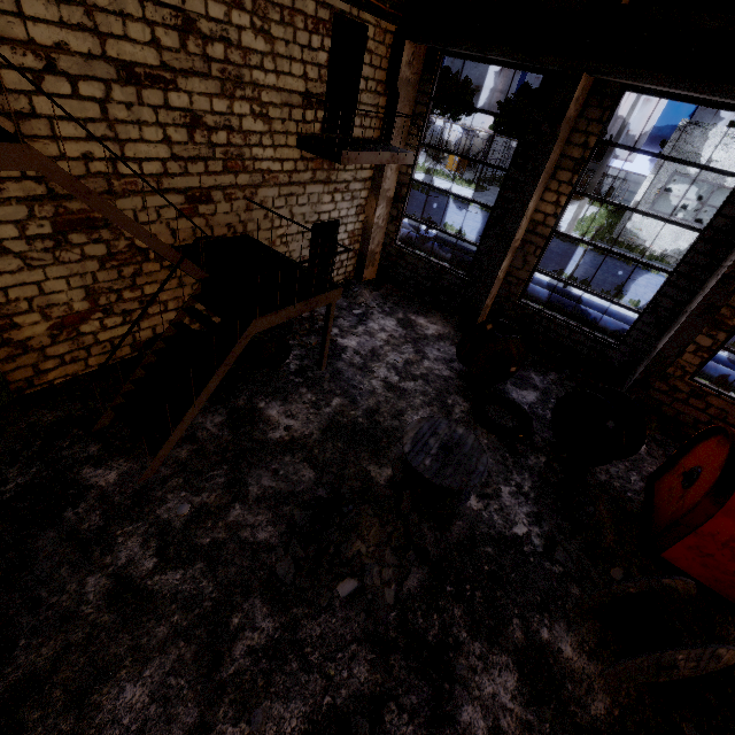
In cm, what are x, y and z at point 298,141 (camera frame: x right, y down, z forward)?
(-159, -515, 839)

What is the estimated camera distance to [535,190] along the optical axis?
873 cm

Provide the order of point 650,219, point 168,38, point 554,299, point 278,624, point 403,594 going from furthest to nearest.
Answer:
point 650,219, point 554,299, point 168,38, point 403,594, point 278,624

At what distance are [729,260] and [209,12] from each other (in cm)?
1060

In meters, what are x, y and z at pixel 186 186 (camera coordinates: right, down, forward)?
(-3.44, -3.44, 7.00)

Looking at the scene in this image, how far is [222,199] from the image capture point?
303 inches

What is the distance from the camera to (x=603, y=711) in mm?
4609

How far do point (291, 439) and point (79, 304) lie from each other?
4471mm

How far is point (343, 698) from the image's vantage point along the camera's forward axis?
4.21 m

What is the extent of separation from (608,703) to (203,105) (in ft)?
35.8

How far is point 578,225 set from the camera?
29203mm

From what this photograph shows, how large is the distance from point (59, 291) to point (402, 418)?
669 centimetres

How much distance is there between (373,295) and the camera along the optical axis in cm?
1227

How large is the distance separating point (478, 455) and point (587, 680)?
10.5 feet

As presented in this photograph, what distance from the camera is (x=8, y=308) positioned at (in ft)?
19.0

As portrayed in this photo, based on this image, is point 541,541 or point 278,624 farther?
point 541,541

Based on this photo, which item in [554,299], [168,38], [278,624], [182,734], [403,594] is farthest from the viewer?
[554,299]

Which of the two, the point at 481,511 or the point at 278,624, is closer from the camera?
the point at 278,624

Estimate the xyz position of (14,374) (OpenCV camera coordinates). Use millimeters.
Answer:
(-6077, 128, 6324)

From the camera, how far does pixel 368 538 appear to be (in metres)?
5.60

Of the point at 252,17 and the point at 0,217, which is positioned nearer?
the point at 0,217

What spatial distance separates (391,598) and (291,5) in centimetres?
1024

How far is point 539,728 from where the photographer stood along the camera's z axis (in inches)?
172
